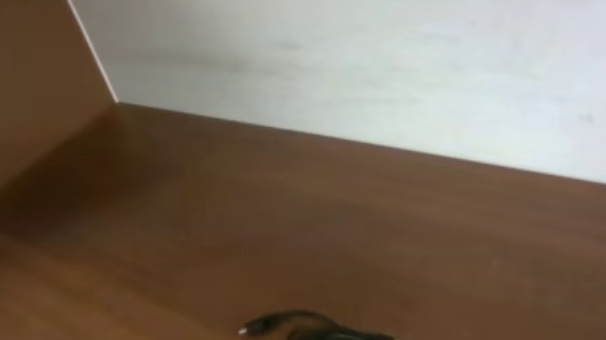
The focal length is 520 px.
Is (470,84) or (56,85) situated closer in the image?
(470,84)

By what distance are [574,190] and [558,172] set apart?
0.126 ft

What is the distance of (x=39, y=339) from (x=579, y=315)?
2.223 feet

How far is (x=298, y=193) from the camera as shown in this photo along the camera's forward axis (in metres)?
0.83

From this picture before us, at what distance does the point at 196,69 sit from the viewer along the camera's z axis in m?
1.02

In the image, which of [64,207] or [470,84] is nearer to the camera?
[470,84]

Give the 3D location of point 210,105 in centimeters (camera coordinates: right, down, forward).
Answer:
(-18.8, -13.1, 106.2)

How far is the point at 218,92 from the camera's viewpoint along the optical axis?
102.8cm

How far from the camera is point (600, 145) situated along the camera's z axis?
2.342ft

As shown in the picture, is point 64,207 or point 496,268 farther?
point 64,207

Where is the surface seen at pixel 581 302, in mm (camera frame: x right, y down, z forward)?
(317, 151, 594)

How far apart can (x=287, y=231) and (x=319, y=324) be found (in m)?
0.18

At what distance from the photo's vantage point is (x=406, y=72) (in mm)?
797

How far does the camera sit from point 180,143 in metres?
1.02

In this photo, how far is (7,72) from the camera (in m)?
0.99

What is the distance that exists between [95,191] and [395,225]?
1.797 feet

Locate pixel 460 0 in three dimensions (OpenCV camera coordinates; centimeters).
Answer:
(20.3, -21.8, 69.4)

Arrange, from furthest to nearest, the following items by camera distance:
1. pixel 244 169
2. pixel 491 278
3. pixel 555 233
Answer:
pixel 244 169 → pixel 555 233 → pixel 491 278

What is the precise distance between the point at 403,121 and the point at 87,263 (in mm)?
547

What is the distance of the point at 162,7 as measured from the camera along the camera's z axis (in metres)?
0.96

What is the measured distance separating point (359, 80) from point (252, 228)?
0.954ft

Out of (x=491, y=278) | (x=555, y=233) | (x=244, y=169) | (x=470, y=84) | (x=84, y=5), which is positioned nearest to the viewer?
(x=491, y=278)

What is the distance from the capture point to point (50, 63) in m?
1.07
